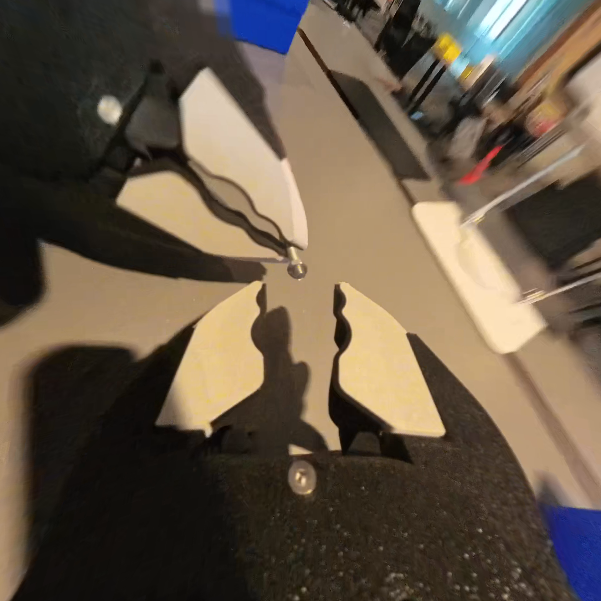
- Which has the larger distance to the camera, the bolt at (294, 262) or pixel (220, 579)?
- the bolt at (294, 262)
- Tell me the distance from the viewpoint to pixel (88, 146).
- 9cm
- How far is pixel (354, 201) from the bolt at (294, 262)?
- 21cm
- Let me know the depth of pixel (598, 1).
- 393cm
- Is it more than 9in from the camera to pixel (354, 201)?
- yes
